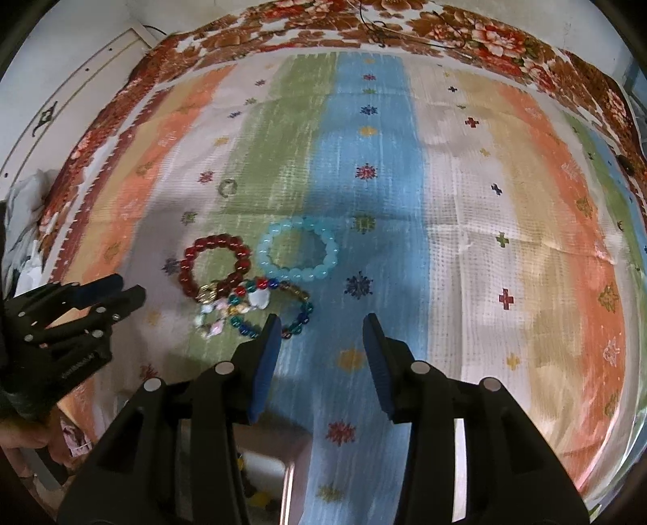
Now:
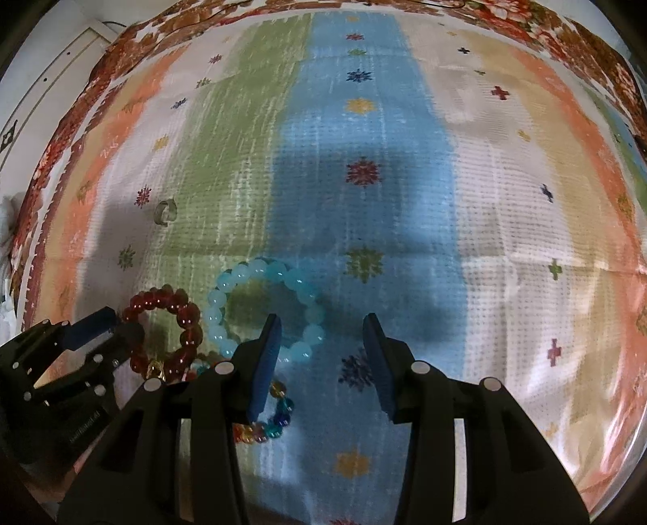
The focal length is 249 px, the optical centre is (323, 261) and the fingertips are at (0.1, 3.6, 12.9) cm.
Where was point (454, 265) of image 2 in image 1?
[421, 228]
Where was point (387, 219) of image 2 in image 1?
[379, 200]
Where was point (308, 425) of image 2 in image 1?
[321, 325]
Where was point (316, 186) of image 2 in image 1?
[337, 179]
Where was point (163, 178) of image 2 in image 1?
[225, 165]
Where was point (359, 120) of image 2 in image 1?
[366, 141]
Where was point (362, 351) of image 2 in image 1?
[361, 272]
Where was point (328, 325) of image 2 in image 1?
[339, 256]
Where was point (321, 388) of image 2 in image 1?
[332, 297]
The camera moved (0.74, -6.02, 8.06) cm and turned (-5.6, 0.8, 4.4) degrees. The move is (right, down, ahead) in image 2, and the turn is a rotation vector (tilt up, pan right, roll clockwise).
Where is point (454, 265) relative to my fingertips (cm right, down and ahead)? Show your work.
Same point in image 1: (421, 228)
Lens distortion: too large to triangulate
Depth ≈ 12.9 cm
Right of the camera ≈ 7.5 cm
Down from the camera ≈ 0.2 cm
From the fingertips = (right, down, depth) − fingertips = (7.5, 0.2, 12.9) − (0.1, 3.6, 12.9) = (7.4, -3.4, 0.0) cm
Between the fingers? no
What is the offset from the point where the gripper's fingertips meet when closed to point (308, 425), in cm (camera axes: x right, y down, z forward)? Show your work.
Same point in image 1: (321, 325)
Lens distortion: too large to triangulate
Depth ≈ 11.7 cm
Right of the camera ≈ -0.8 cm
Down from the camera ≈ 9.2 cm
From the fingertips = (right, down, depth) − fingertips = (-0.8, 9.2, 11.7) − (0.1, 3.6, 12.9) = (-0.9, 5.6, -1.2) cm
Between the fingers? no
